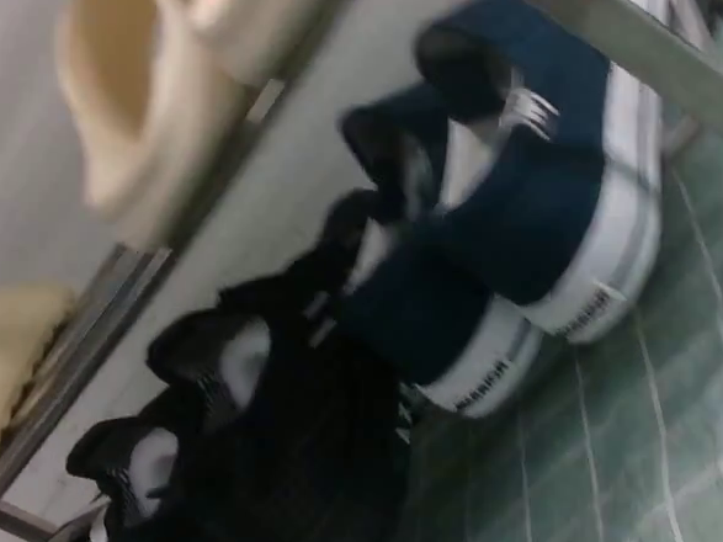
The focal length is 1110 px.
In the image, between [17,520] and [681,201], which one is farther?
[17,520]

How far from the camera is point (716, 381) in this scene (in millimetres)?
464

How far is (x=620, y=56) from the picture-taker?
1.286ft

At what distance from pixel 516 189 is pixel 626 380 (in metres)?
0.156

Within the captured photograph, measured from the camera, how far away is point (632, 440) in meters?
0.497

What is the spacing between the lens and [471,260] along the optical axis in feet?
1.403

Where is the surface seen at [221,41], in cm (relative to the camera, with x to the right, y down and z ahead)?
(-5.3, -8.7, 42.9)

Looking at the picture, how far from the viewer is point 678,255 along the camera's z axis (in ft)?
1.788

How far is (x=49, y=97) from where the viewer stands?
820 mm

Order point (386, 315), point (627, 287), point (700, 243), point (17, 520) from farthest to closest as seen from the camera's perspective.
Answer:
point (17, 520), point (700, 243), point (386, 315), point (627, 287)

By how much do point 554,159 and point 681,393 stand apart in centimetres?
13.3

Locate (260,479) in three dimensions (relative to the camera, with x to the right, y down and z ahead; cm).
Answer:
(-4.5, 9.3, 50.2)

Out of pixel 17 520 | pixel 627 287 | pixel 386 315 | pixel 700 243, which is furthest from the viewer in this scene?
pixel 17 520

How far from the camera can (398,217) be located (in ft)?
1.752

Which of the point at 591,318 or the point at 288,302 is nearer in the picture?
the point at 591,318

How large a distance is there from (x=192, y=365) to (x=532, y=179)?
22.4 cm

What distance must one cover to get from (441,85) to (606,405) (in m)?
0.172

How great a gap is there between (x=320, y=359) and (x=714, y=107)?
0.229 m

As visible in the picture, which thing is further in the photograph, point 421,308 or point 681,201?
point 681,201

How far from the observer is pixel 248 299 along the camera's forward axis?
0.562 m

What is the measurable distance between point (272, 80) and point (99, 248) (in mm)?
470

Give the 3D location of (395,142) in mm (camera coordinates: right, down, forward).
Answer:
(16, -61, 530)

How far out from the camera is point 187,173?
0.454 metres
